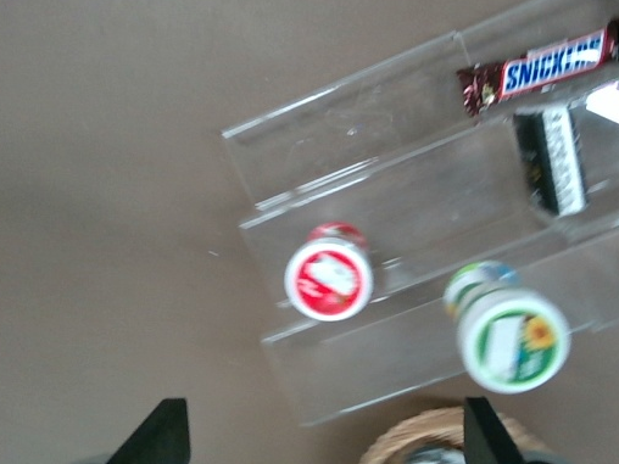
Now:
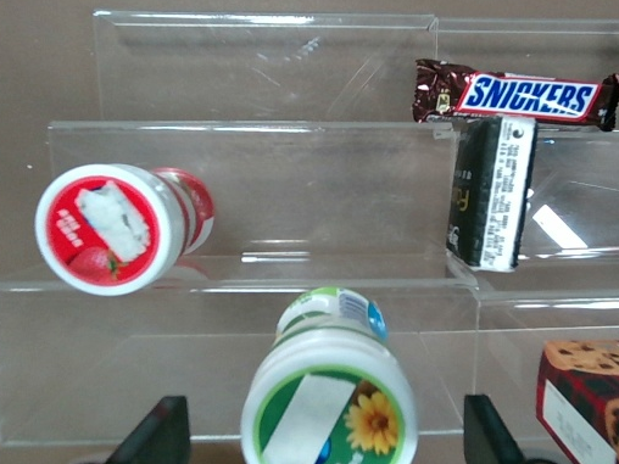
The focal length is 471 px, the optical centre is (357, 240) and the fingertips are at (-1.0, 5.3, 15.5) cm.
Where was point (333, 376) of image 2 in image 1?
[507, 317]
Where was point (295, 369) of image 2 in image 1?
[485, 321]
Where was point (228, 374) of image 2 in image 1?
[423, 340]
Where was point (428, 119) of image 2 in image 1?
[480, 113]
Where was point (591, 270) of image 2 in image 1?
out of view
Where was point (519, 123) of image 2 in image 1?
[556, 110]
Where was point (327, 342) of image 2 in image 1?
[496, 300]
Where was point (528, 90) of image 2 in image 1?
[550, 60]
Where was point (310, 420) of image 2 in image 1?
[503, 344]
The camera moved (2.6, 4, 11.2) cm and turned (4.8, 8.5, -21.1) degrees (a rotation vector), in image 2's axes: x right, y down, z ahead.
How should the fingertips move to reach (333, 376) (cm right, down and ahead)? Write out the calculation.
In image 1: (507, 317)
Lens distortion: small
Corrected for the turn = (507, 317) rotated by (-4.8, -8.5, 21.1) degrees = (393, 391)
Parallax in x = 393 - 333 = 60 px
Pixels from centre = 393 - 357 = 36 px
Depth = (focal length · move right - pixels from centre · move ahead) / parallax = (471 · 2.6 - 36 · 11.2) / 60 = (1224.6 - 403.2) / 60 = 821.4 / 60 = 13.7 cm
Right of the camera = (x - centre x) · depth / focal length = (333 - 357) · 13.7 / 471 = -0.7 cm
Down from the camera = (y - centre y) · depth / focal length = (376 - 240) · 13.7 / 471 = 4.0 cm
Offset = (right, down, depth) - fingertips = (-0.7, 4.0, 13.7) - (-1.0, 5.3, 15.5) = (0.3, -1.3, -1.8) cm
Between the fingers? maybe
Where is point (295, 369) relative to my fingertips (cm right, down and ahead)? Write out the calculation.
In image 1: (485, 321)
Lens distortion: small
Corrected for the turn = (485, 321) rotated by (-4.8, -8.5, 21.1) degrees = (371, 387)
Parallax in x = 371 - 295 = 76 px
Pixels from centre = 371 - 357 = 14 px
Depth = (focal length · move right - pixels from centre · move ahead) / parallax = (471 · 2.6 - 14 · 11.2) / 76 = (1224.6 - 156.8) / 76 = 1067.8 / 76 = 14.0 cm
Right of the camera = (x - centre x) · depth / focal length = (295 - 357) · 14.0 / 471 = -1.8 cm
Down from the camera = (y - centre y) · depth / focal length = (369 - 240) · 14.0 / 471 = 3.8 cm
Offset = (right, down, depth) - fingertips = (-1.8, 3.8, 14.0) - (-1.0, 5.3, 15.5) = (-0.8, -1.5, -1.5) cm
Between the fingers? maybe
